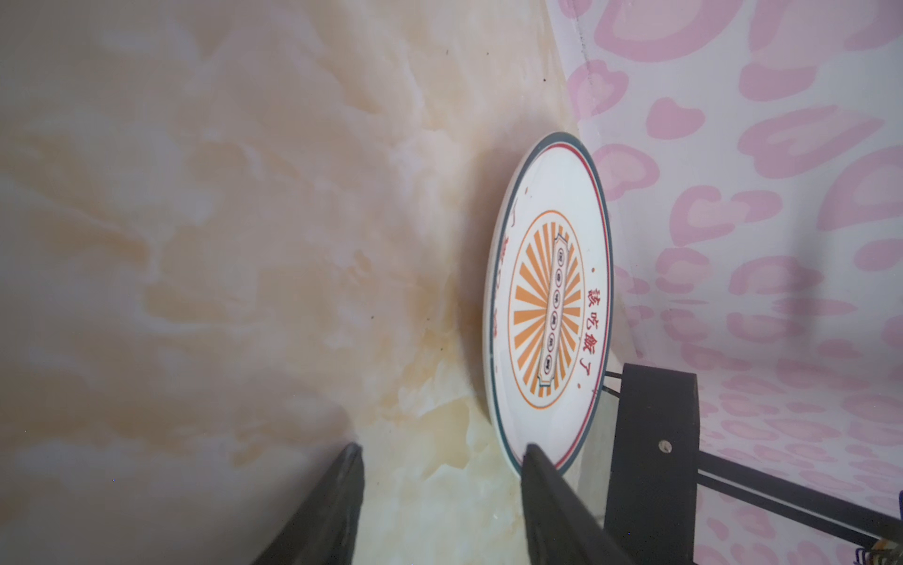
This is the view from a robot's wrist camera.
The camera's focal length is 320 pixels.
1. In the approach direction, what's the distance between the fingertips and the round orange-sunburst plate at [547, 307]? Round it.
11 centimeters
2. Please say if the round orange-sunburst plate at [547, 307] is on the left or right of the tool.
right
